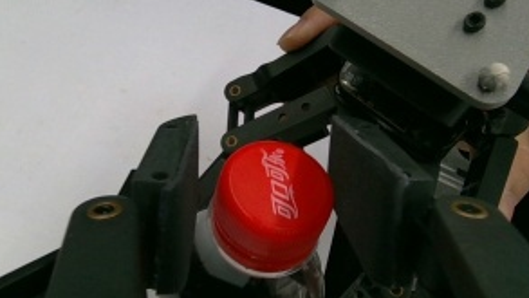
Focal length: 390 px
From where this photo was taken, how far away is the red cap at (273, 194), in centimetres? Digits only. 10.1
What's the grasp width for the red cap at (273, 194), in centimetres? Digits only. 2.9
